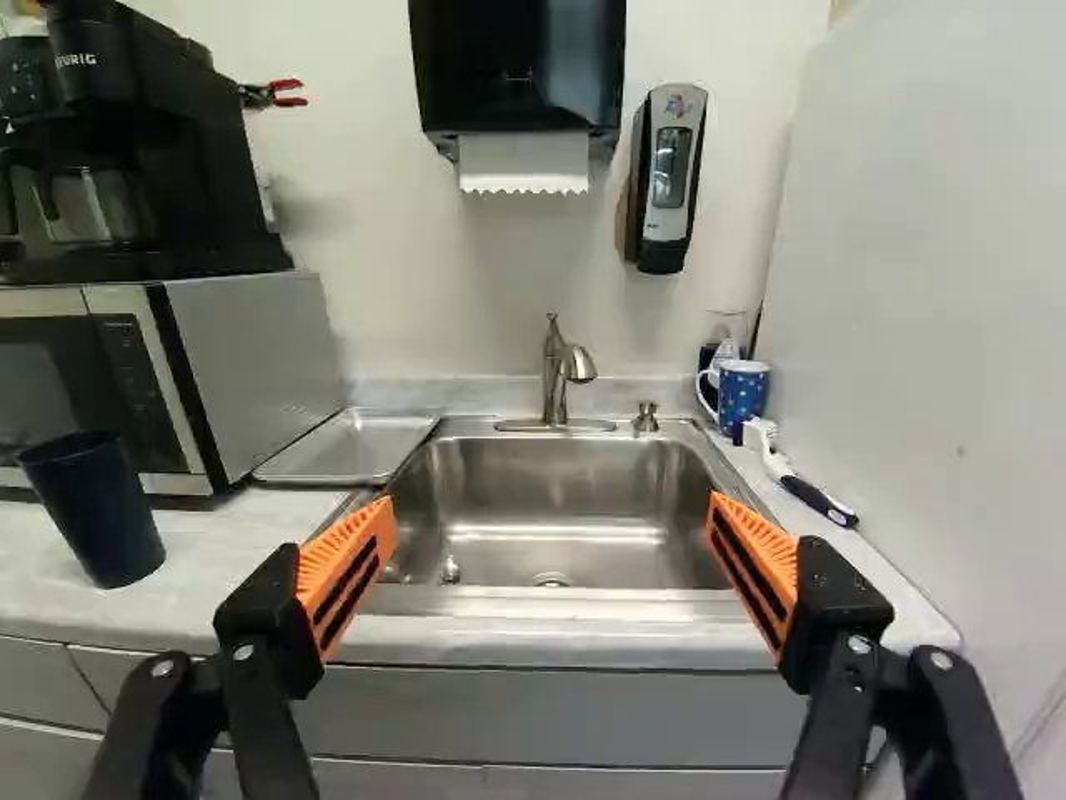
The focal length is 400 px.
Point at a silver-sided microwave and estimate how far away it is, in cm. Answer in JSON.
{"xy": [212, 370], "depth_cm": 55.7}
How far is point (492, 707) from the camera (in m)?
0.414
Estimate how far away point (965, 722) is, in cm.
8.5
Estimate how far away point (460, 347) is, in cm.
91.6
